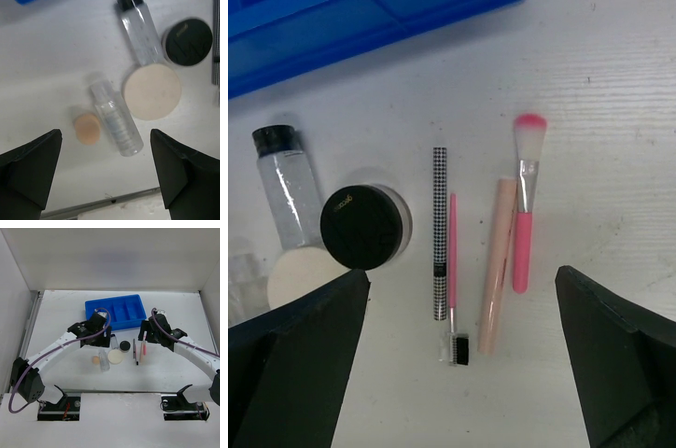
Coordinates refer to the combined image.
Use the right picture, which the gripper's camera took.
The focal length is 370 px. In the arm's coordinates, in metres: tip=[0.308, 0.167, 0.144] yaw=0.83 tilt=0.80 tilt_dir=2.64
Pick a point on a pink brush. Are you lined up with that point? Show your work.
Pink brush: pixel (524, 215)
Where the gripper would land if lowered straight down: (507, 237)
Offset right in the picture ~ 0.011 m
Offset up in the picture ~ 0.016 m
Picture right, in the arm's axes = (cos(yaw), sin(yaw)) = (cos(0.83), sin(0.83)) = (0.675, 0.738)
Picture up, in the arm's axes = (-sin(yaw), cos(yaw)) = (-0.738, 0.675)
Move = offset right * picture right + offset up * picture up = 0.011 * (0.675, 0.738) + 0.016 * (-0.738, 0.675) = (-0.004, 0.019) m
Goal = tip + move = (0.308, 0.167) + (-0.004, 0.019) = (0.304, 0.186) m
Distance to move = sqrt((-0.004)**2 + 0.019**2) = 0.019 m
Lined up (within 0.02 m)? 0.019 < 0.02, so yes
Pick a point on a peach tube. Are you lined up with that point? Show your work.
Peach tube: pixel (497, 265)
Where the gripper would land if lowered straight down: (507, 237)
Offset right in the picture ~ -0.008 m
Offset up in the picture ~ -0.021 m
Picture right, in the arm's axes = (cos(yaw), sin(yaw)) = (cos(0.83), sin(0.83)) = (0.675, 0.738)
Picture up, in the arm's axes = (-sin(yaw), cos(yaw)) = (-0.738, 0.675)
Move = offset right * picture right + offset up * picture up = -0.008 * (0.675, 0.738) + (-0.021) * (-0.738, 0.675) = (0.010, -0.020) m
Goal = tip + move = (0.308, 0.167) + (0.010, -0.020) = (0.318, 0.147) m
Distance to move = sqrt(0.010**2 + (-0.020)**2) = 0.022 m
Lined up (within 0.02 m)? 0.022 >= 0.02, so no
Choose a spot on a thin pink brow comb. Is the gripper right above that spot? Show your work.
Thin pink brow comb: pixel (451, 242)
Where the gripper would land if lowered straight down: (507, 237)
Offset right in the picture ~ -0.043 m
Offset up in the picture ~ -0.005 m
Picture right, in the arm's axes = (cos(yaw), sin(yaw)) = (cos(0.83), sin(0.83)) = (0.675, 0.738)
Picture up, in the arm's axes = (-sin(yaw), cos(yaw)) = (-0.738, 0.675)
Move = offset right * picture right + offset up * picture up = -0.043 * (0.675, 0.738) + (-0.005) * (-0.738, 0.675) = (-0.025, -0.035) m
Goal = tip + move = (0.308, 0.167) + (-0.025, -0.035) = (0.283, 0.132) m
Distance to move = sqrt((-0.025)**2 + (-0.035)**2) = 0.043 m
Lined up (within 0.02 m)? 0.043 >= 0.02, so no
